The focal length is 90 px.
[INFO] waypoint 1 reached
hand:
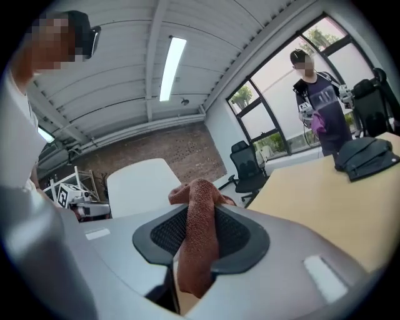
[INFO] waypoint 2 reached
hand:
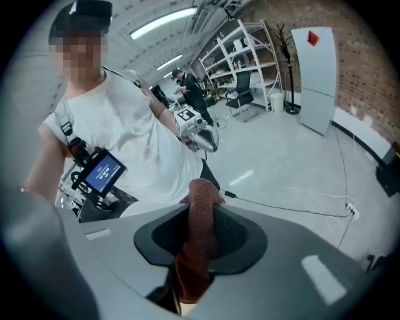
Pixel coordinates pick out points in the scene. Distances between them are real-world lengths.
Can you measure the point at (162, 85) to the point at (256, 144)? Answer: That's roughly 4.32 metres.
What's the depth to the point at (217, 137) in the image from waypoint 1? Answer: Estimated at 3.26 metres.
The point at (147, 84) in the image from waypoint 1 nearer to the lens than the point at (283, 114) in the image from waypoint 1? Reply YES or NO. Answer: YES
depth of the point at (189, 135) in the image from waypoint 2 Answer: Around 0.31 metres.
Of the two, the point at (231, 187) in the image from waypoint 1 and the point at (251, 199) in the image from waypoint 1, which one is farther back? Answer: The point at (231, 187) in the image from waypoint 1, it's more distant.
